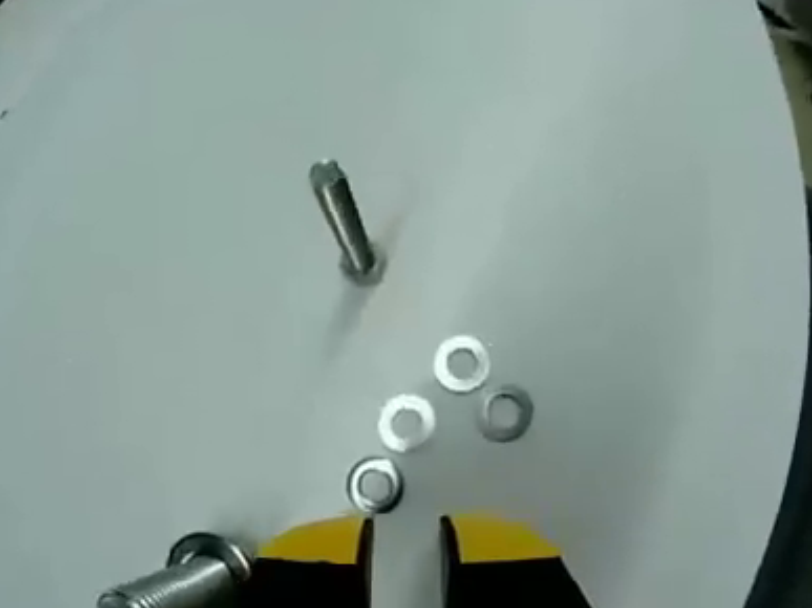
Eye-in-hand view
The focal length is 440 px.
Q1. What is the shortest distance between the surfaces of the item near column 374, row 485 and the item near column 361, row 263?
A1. 6.5 cm

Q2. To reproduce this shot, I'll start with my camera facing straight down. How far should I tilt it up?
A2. 19 deg

